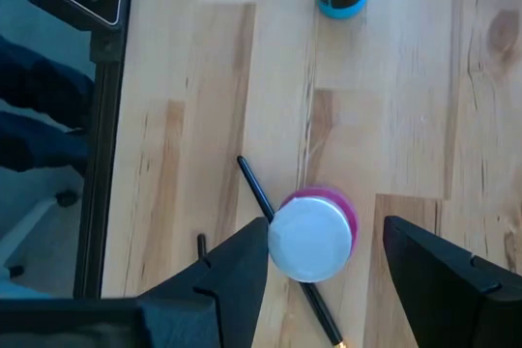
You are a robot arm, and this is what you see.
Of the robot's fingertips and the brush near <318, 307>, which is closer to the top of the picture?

the robot's fingertips

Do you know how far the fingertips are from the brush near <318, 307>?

10.5 cm

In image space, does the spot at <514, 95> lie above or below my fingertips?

above

